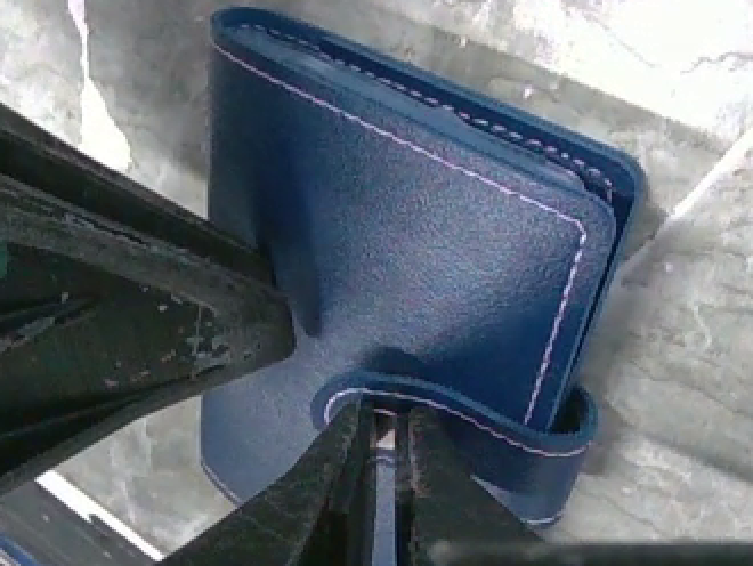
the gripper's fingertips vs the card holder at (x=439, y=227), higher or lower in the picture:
lower
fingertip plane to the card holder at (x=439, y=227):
0.5 inches
